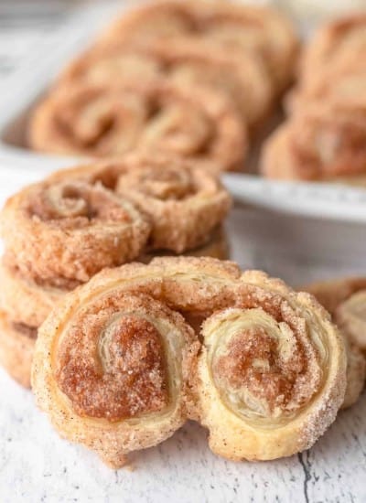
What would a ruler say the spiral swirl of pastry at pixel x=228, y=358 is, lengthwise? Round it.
0.07m
